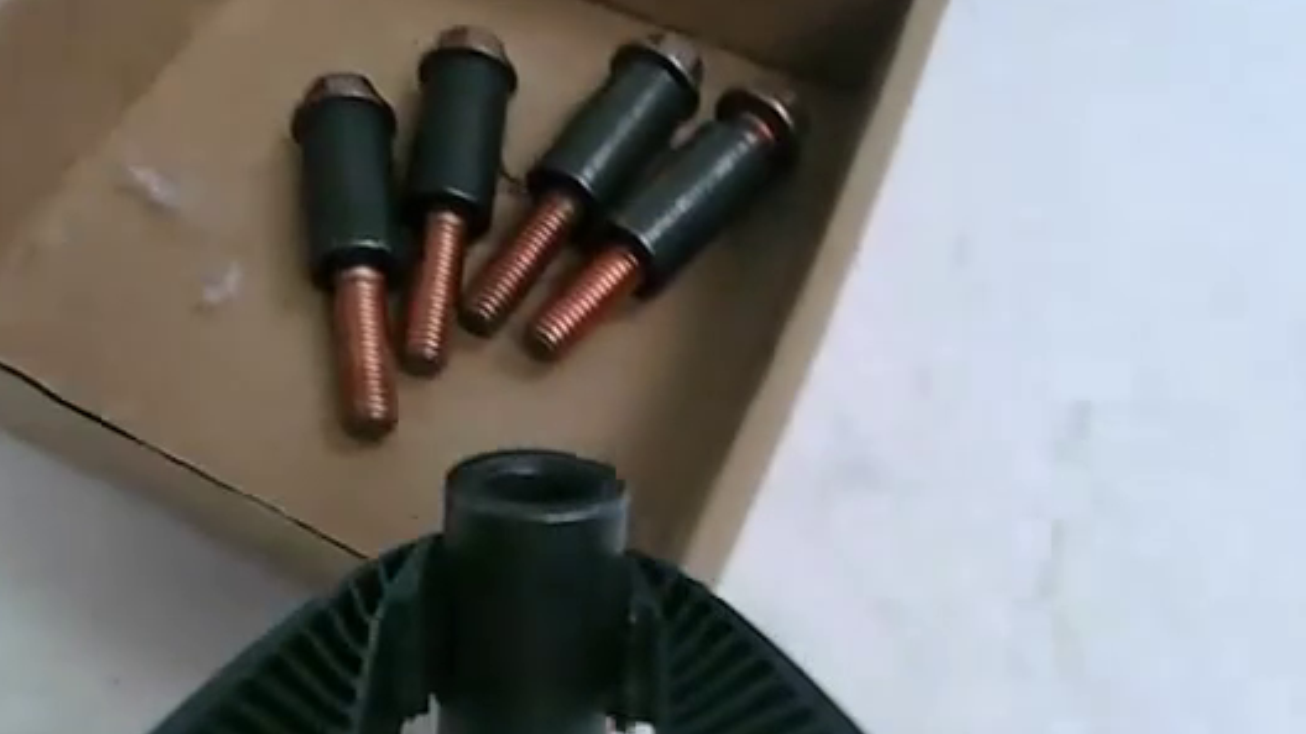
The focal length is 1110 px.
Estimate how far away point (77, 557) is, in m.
0.192
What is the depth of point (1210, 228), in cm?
23.9
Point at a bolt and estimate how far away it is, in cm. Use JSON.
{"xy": [622, 127], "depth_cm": 21.5}
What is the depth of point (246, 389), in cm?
20.4
